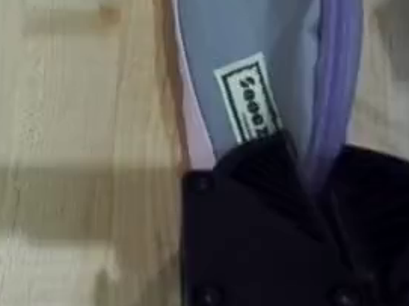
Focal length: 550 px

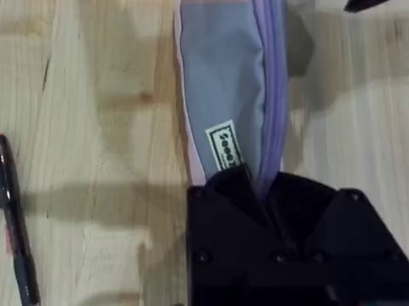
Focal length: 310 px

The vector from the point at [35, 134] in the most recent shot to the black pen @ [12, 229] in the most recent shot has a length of 75 millimetres.
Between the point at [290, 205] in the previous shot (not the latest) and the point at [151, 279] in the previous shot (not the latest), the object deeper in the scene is the point at [151, 279] in the previous shot (not the latest).
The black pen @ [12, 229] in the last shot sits 216 millimetres from the camera.
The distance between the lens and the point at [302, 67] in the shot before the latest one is 184 millimetres.
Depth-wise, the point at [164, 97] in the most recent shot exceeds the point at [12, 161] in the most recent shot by 40 millimetres.
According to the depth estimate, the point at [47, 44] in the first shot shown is 255 millimetres from the camera.
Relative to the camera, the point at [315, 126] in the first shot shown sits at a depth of 181 millimetres.
